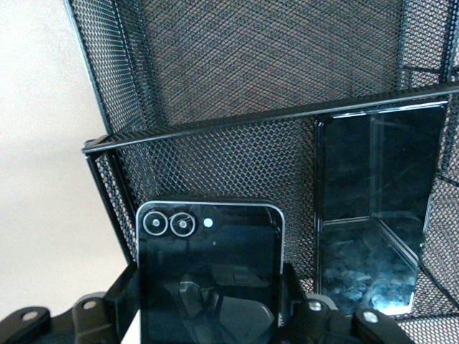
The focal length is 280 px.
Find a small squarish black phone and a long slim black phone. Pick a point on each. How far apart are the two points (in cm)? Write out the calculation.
Small squarish black phone: pixel (209, 244), depth: about 14.0 cm
Long slim black phone: pixel (372, 208), depth: about 17.1 cm
Gap across the image: about 10.0 cm
Depth gap = 17.1 - 14.0 = 3.1 cm
Total distance = sqrt(gap across the image^2 + depth gap^2) = sqrt(10.0^2 + 3.1^2) = 10.5 cm
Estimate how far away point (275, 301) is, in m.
0.142
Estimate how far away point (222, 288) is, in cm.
14.2
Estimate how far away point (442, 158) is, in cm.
22.9
